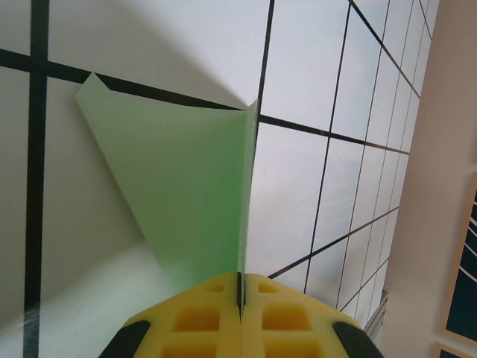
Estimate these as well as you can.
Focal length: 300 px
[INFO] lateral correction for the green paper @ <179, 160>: left
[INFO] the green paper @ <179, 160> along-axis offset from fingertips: 38 mm
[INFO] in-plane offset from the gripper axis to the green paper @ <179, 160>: left: 24 mm, up: 28 mm
